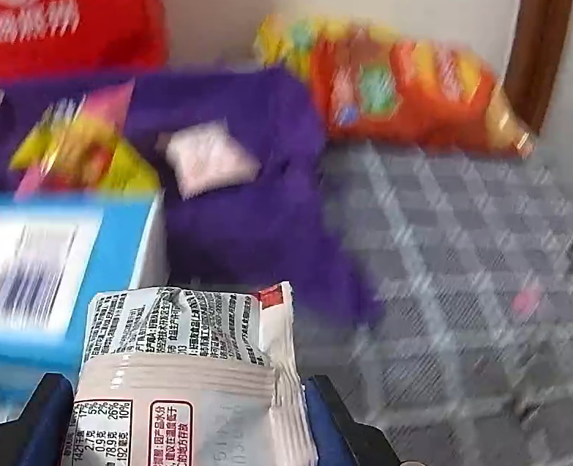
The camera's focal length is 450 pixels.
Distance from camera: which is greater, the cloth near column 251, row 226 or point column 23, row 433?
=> cloth near column 251, row 226
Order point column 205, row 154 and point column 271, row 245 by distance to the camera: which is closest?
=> point column 271, row 245
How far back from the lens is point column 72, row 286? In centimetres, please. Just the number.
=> 16.0
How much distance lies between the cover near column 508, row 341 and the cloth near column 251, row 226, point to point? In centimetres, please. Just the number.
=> 15.8
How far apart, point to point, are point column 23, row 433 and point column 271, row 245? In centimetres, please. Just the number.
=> 16.1
